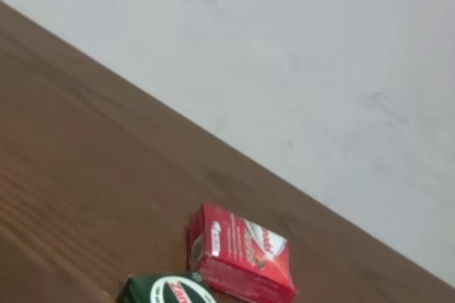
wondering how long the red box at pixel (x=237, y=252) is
Somewhere around 9.5 cm.

